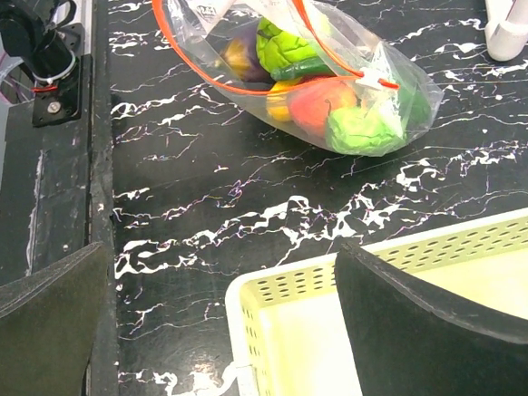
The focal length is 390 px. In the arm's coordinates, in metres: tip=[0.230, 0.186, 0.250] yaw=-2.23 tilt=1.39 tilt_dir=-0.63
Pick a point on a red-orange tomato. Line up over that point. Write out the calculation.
Red-orange tomato: at (316, 101)
Going straight down, the gripper lands at: (267, 346)
Gap right in the picture ≈ 0.063 m
Gap up in the picture ≈ 0.191 m
Picture right, in the arm's axes = (cos(yaw), sin(yaw)) = (cos(-2.23), sin(-2.23)) = (-0.612, -0.790)
Picture up, in the arm's axes = (-sin(yaw), cos(yaw)) = (0.790, -0.612)
Move = gap right * picture right + gap up * picture up = 0.063 * (-0.612, -0.790) + 0.191 * (0.790, -0.612) = (0.112, -0.167) m
Target = tip + move = (0.230, 0.186) + (0.112, -0.167) = (0.342, 0.019) m
Distance to move = sqrt(0.112^2 + (-0.167)^2) = 0.201 m
Lined up before moving (within 0.02 m)? 0.201 >= 0.02, so no
